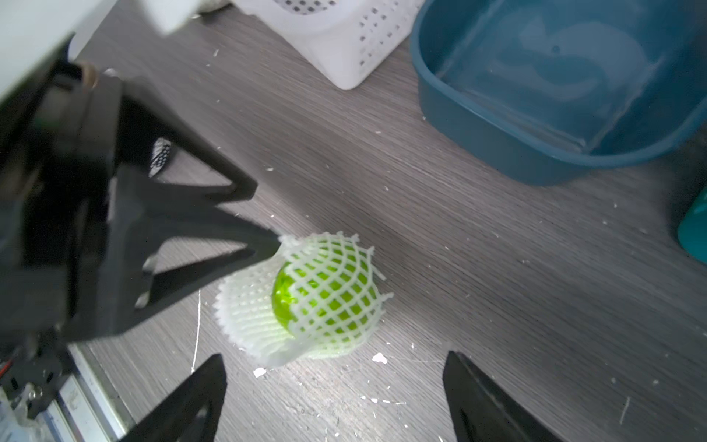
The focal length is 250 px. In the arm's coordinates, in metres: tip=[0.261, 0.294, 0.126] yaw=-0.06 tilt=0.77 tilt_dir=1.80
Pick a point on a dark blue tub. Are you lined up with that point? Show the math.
Dark blue tub: at (565, 88)
Where the gripper would land if lowered straight down: (368, 339)
Gap right in the picture: about 0.155 m
Gap up in the picture: about 0.174 m
Picture right, in the arm's axes = (cos(yaw), sin(yaw)) = (cos(-0.06), sin(-0.06)) = (0.998, -0.060)
Picture up, in the arm's axes = (-sin(yaw), cos(yaw)) = (0.060, 0.998)
Move = gap right * picture right + gap up * picture up = 0.155 * (0.998, -0.060) + 0.174 * (0.060, 0.998) = (0.165, 0.164) m
New position = tip + move = (0.261, 0.294) + (0.165, 0.164) = (0.426, 0.458) m
Length of the move = sqrt(0.165^2 + 0.164^2) = 0.233 m
Lined up (within 0.02 m)? 0.233 >= 0.02, so no
